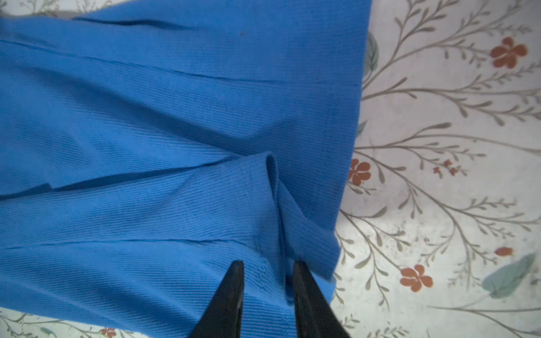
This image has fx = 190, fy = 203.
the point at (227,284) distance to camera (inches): 3.0
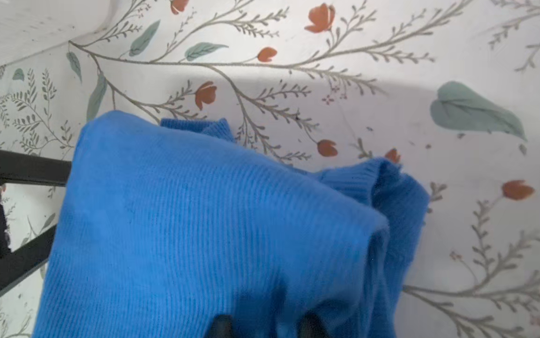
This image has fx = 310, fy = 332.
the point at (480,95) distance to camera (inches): 4.8
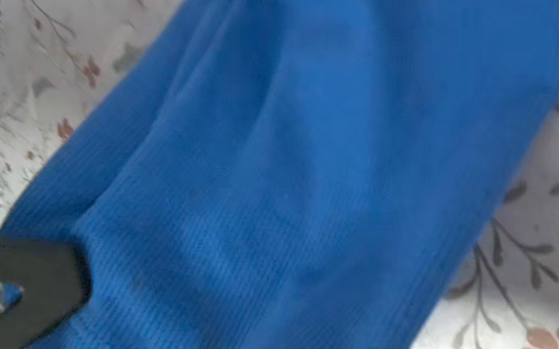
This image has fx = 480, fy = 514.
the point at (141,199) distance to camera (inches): 5.6
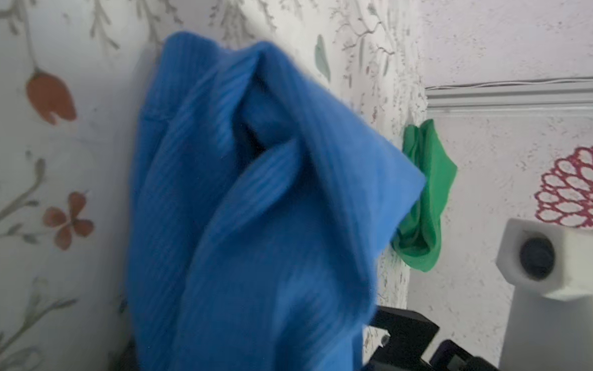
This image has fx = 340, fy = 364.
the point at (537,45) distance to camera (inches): 23.8
